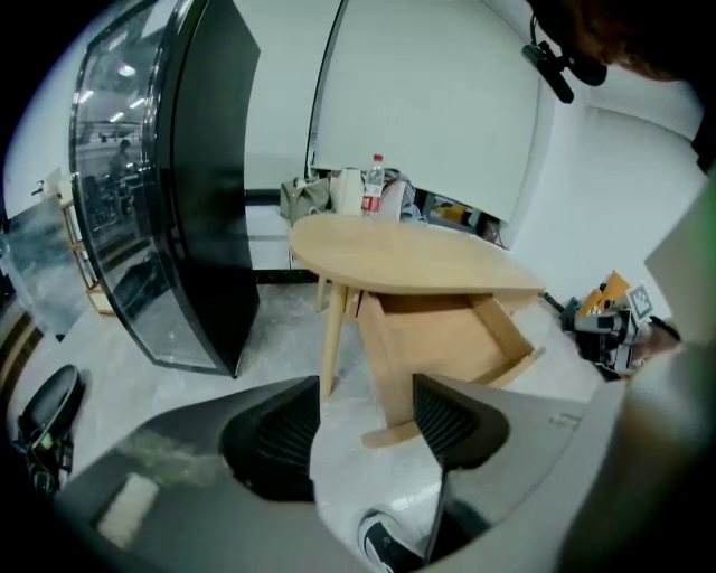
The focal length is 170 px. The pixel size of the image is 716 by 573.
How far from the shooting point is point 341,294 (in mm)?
347

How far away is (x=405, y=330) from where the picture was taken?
333mm

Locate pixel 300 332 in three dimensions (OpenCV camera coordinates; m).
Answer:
(-0.266, 0.191, 0.682)

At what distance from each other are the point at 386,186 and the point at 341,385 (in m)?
0.886

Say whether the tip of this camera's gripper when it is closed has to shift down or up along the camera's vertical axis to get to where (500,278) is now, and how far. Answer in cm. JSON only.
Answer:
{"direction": "up", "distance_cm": 8.2}

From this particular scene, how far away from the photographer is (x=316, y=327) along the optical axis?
2.377ft

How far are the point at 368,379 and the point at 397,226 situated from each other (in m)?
0.590

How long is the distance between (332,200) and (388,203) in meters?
0.311

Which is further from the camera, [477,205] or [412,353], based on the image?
[477,205]

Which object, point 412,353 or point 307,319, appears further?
point 307,319

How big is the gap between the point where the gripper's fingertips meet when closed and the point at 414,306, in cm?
30.8

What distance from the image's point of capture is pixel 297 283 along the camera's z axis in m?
0.979

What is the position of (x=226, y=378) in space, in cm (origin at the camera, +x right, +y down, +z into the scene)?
(-46.7, 31.2, 44.4)

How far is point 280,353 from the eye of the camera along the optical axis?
57.8cm

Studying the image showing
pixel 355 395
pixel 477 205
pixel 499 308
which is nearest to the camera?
pixel 499 308

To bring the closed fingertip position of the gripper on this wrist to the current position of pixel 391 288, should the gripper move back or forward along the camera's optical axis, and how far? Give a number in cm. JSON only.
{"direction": "forward", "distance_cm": 15.0}

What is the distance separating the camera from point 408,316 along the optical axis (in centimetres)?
36.5

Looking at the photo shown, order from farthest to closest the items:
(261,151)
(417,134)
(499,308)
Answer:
(417,134)
(261,151)
(499,308)

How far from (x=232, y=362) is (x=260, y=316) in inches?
11.28

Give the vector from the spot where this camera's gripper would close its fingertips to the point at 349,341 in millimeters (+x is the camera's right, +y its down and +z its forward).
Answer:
(-64, 173, 579)

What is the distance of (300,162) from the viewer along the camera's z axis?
0.774m

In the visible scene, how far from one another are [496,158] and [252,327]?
1.967m

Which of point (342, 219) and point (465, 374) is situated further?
point (342, 219)

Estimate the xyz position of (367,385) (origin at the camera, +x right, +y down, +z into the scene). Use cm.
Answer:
(1.6, 34.1, 54.2)

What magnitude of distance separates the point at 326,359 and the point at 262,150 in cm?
106.1

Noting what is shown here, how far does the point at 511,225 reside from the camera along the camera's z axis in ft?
4.140

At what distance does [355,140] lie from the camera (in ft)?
2.657
